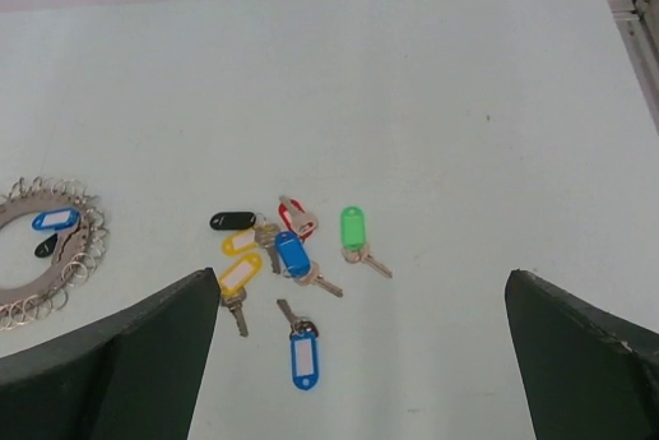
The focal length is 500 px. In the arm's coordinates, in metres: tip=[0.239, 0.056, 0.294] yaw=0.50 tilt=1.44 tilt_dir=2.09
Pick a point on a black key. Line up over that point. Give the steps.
Black key: at (224, 221)
Spot straight below the gripper: (399, 435)
Error right in the image ≈ -0.163 m
Error up in the image ≈ 0.195 m
Image right, in the arm's axes = (cos(yaw), sin(yaw)) = (cos(0.50), sin(0.50)) = (0.878, 0.479)
Image up, in the arm's axes = (-sin(yaw), cos(yaw)) = (-0.479, 0.878)
Move = error right × image right + error up × image up = -0.163 × (0.878, 0.479) + 0.195 × (-0.479, 0.878) = (-0.237, 0.093) m
New position = tip + move = (0.239, 0.056) + (-0.237, 0.093) = (0.002, 0.149) m
Length of the move = √((-0.237)² + 0.093²) = 0.255 m
Lined up before the move (within 0.02 m)? 0.255 ≥ 0.02, so no
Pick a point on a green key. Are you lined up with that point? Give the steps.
Green key: at (352, 218)
Spot straight below the gripper: (399, 435)
Error right in the image ≈ -0.039 m
Error up in the image ≈ 0.194 m
Image right, in the arm's axes = (cos(yaw), sin(yaw)) = (cos(0.50), sin(0.50)) = (0.878, 0.479)
Image up, in the arm's axes = (-sin(yaw), cos(yaw)) = (-0.479, 0.878)
Move = error right × image right + error up × image up = -0.039 × (0.878, 0.479) + 0.194 × (-0.479, 0.878) = (-0.127, 0.152) m
New position = tip + move = (0.239, 0.056) + (-0.127, 0.152) = (0.112, 0.208) m
Length of the move = √((-0.127)² + 0.152²) = 0.198 m
Lined up (within 0.02 m)? 0.198 ≥ 0.02, so no
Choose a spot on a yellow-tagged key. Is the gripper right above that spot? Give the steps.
Yellow-tagged key: at (241, 241)
Spot straight below the gripper: (399, 435)
Error right in the image ≈ -0.145 m
Error up in the image ≈ 0.174 m
Image right, in the arm's axes = (cos(yaw), sin(yaw)) = (cos(0.50), sin(0.50)) = (0.878, 0.479)
Image up, in the arm's axes = (-sin(yaw), cos(yaw)) = (-0.479, 0.878)
Move = error right × image right + error up × image up = -0.145 × (0.878, 0.479) + 0.174 × (-0.479, 0.878) = (-0.211, 0.083) m
New position = tip + move = (0.239, 0.056) + (-0.211, 0.083) = (0.028, 0.139) m
Length of the move = √((-0.211)² + 0.083²) = 0.227 m
Lined up (within 0.02 m)? 0.227 ≥ 0.02, so no
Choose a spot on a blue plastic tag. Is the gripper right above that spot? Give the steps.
Blue plastic tag: at (304, 343)
Spot straight below the gripper: (399, 435)
Error right in the image ≈ -0.078 m
Error up in the image ≈ 0.072 m
Image right, in the arm's axes = (cos(yaw), sin(yaw)) = (cos(0.50), sin(0.50)) = (0.878, 0.479)
Image up, in the arm's axes = (-sin(yaw), cos(yaw)) = (-0.479, 0.878)
Move = error right × image right + error up × image up = -0.078 × (0.878, 0.479) + 0.072 × (-0.479, 0.878) = (-0.103, 0.026) m
New position = tip + move = (0.239, 0.056) + (-0.103, 0.026) = (0.136, 0.082) m
Length of the move = √((-0.103)² + 0.026²) = 0.106 m
Lined up (within 0.02 m)? 0.106 ≥ 0.02, so no
